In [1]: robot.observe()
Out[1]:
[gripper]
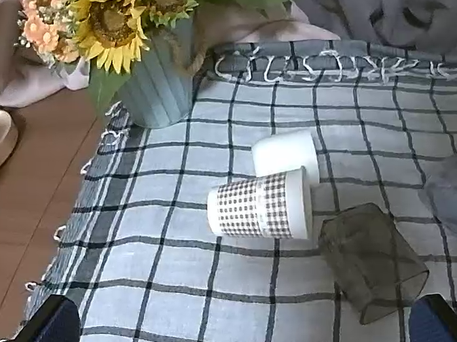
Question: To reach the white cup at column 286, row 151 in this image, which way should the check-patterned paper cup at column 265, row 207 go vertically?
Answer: up

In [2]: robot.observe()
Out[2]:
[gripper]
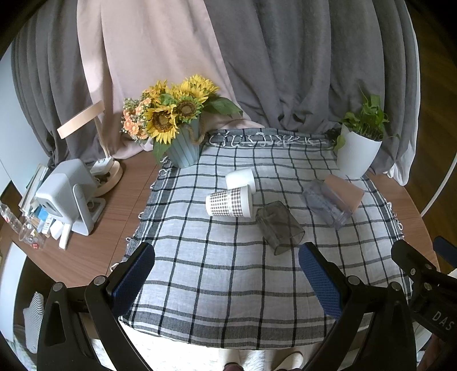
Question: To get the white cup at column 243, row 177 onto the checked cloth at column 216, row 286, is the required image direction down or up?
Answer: down

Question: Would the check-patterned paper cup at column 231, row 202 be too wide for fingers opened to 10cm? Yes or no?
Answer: no

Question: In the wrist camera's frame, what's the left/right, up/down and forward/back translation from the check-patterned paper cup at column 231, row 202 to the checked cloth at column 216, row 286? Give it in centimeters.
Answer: left: 2.7, down: 15.2, back: 6.3

